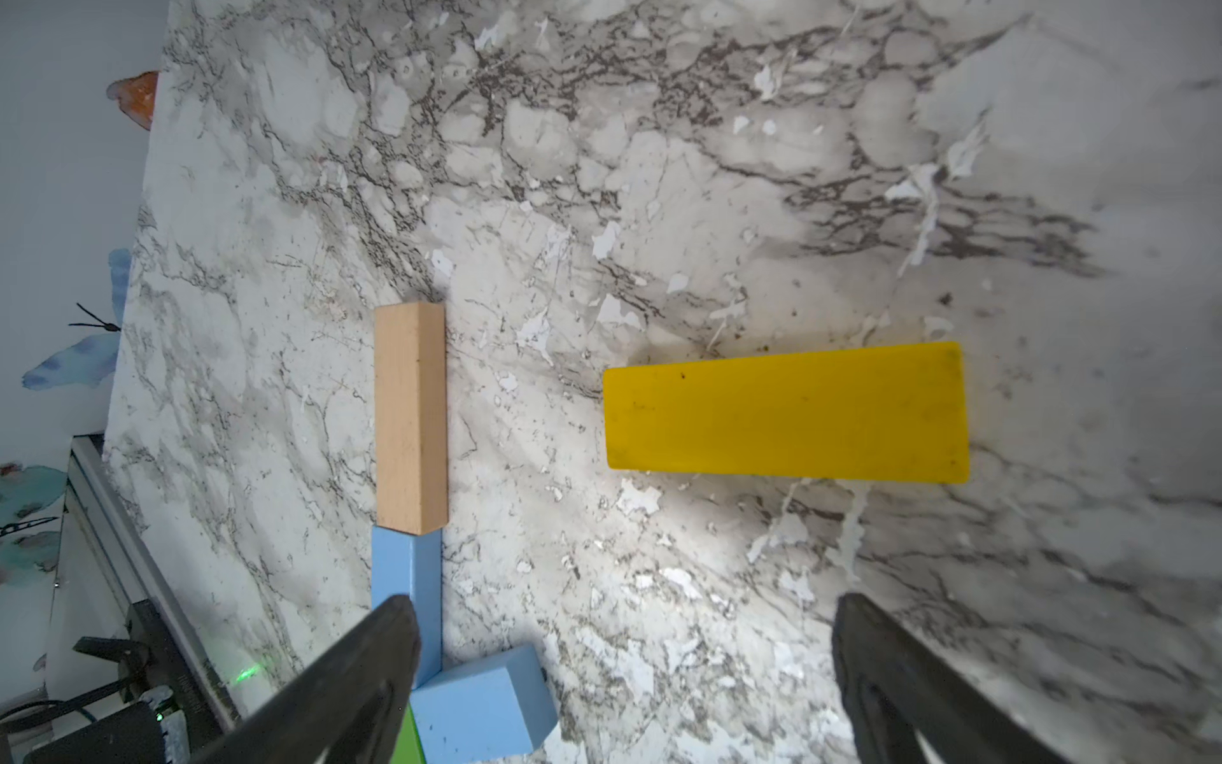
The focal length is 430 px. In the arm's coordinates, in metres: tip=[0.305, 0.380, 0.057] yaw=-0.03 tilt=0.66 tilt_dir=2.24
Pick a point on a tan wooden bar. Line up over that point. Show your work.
Tan wooden bar: pixel (410, 416)
Where the gripper would land: (684, 551)
Offset right in the picture ≈ -0.112 m
Offset up in the picture ≈ 0.038 m
Picture right, in the arm's axes = (cos(yaw), sin(yaw)) = (cos(-0.03), sin(-0.03)) = (1.000, -0.030)
Picture up, in the arm's axes = (-sin(yaw), cos(yaw)) = (0.030, 1.000)
Move = offset right × picture right + offset up × picture up = -0.112 × (1.000, -0.030) + 0.038 × (0.030, 1.000) = (-0.111, 0.041) m
Goal = tip + move = (0.305, 0.380) + (-0.111, 0.041) = (0.194, 0.421) m
Distance to move = √((-0.111)² + 0.041²) = 0.118 m
Lined up already (within 0.02 m)? 0.118 ≥ 0.02, so no
